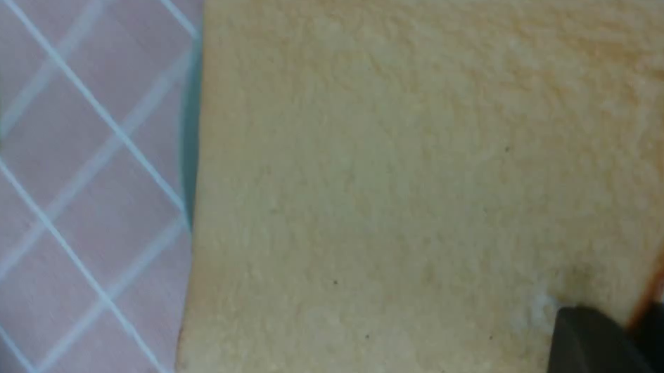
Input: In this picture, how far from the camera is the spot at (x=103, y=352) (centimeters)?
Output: 25.9
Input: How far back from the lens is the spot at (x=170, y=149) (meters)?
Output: 0.248
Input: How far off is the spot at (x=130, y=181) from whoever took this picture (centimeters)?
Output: 25.3
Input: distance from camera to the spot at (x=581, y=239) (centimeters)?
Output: 10.3
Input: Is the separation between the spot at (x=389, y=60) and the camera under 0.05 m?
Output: no
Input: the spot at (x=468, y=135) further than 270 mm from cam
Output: no
